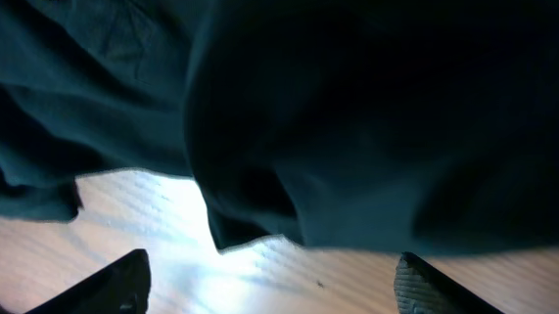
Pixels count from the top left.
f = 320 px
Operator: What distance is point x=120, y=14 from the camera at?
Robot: 12.3 cm
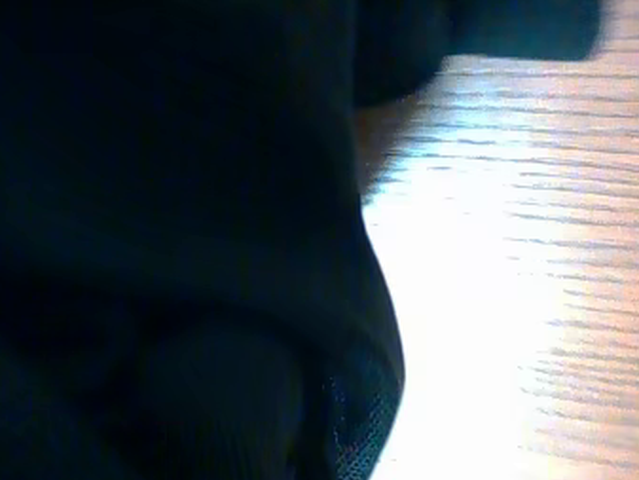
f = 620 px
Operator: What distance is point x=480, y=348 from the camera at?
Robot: 17.9 cm
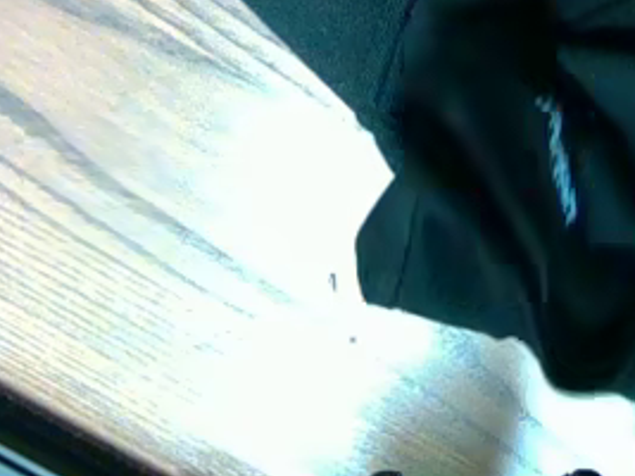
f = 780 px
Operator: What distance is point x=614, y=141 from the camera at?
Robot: 17.1 cm
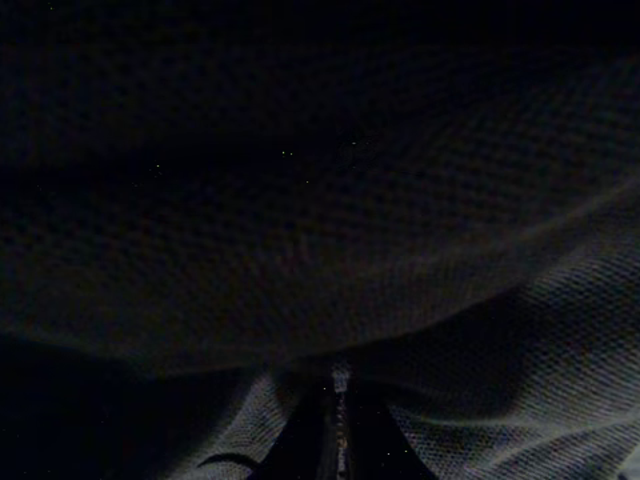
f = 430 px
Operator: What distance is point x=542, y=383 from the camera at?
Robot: 8.2 cm
